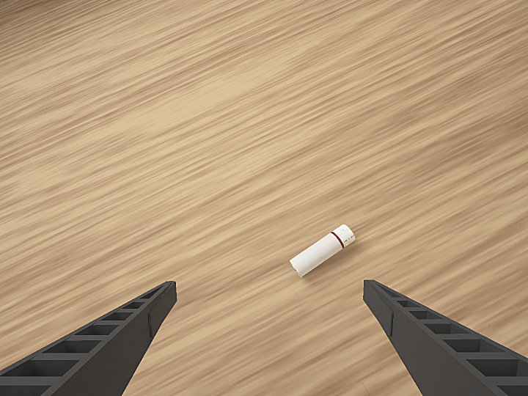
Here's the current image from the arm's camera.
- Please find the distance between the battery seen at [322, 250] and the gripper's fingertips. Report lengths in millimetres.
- roughly 75 mm
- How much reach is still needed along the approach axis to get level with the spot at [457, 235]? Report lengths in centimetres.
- roughly 7.2 cm
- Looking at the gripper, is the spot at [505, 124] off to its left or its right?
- right
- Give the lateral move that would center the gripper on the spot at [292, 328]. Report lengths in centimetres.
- right: 1.7 cm
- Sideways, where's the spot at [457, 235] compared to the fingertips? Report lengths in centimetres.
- right: 14.0 cm
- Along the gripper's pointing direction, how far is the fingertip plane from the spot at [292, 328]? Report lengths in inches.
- roughly 2.1 in
